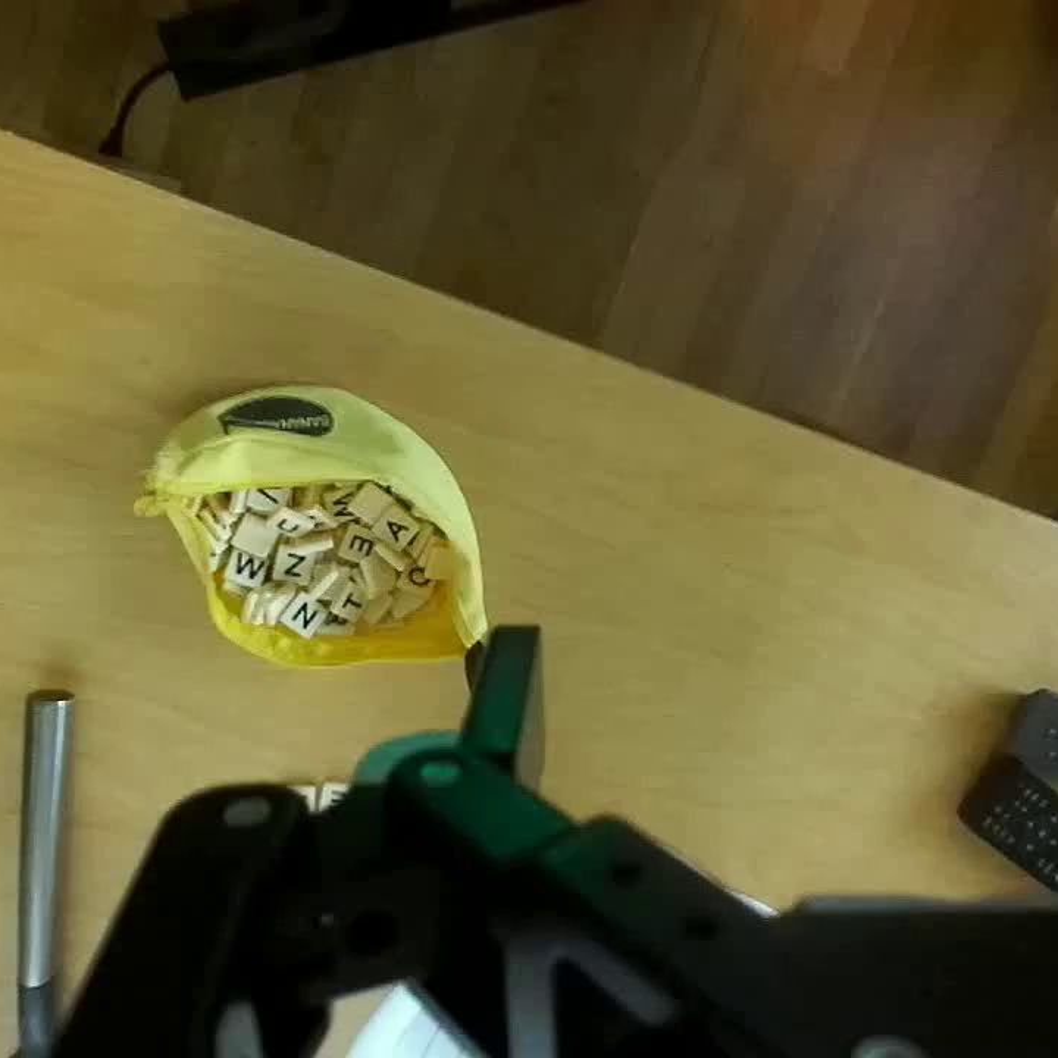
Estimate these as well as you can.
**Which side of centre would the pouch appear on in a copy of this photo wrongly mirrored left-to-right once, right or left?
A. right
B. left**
A.

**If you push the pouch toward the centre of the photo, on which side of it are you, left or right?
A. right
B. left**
B.

